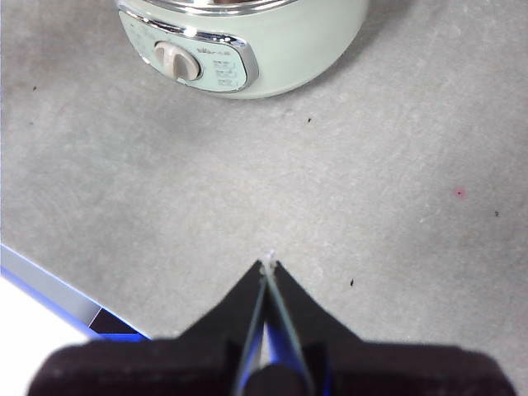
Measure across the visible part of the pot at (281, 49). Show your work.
Actual size: about 19.5 cm
Opposite edges: (135, 49), (346, 49)
Size in the image = 346 - 135 = 211 px
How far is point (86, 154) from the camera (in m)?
0.386
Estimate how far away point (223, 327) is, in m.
0.083
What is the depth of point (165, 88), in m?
0.399
